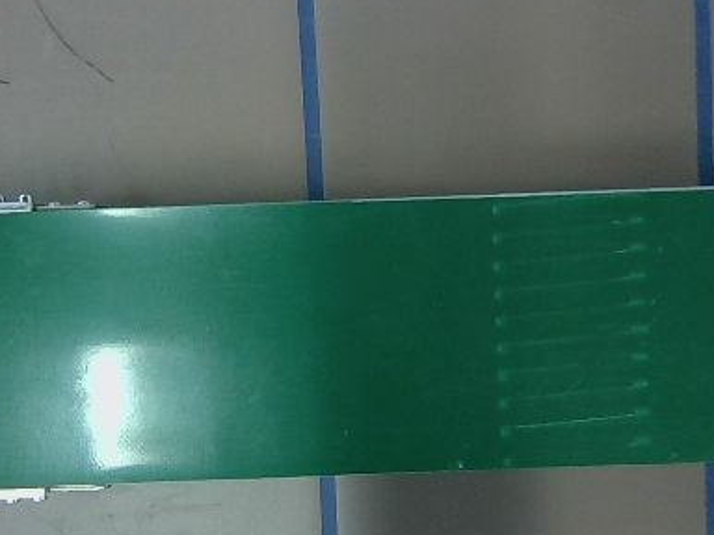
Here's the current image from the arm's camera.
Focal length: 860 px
Work out how far point x=88, y=195 is from the camera's viewpoint. (Unit: centimetres) Tell me briefly.
Answer: 53.0cm.
What's the distance to point x=333, y=487 from the camera position (centimetres)? Tell me briefly.
Answer: About 53.5cm from the camera.
What's the camera depth reading for point x=408, y=389 (centimetres)? Tell me briefly.
Answer: Estimated at 47.0cm.
What's the distance to point x=512, y=303 from the camera position (centimetres)? Tell me briefly.
Answer: Close to 47.2cm.
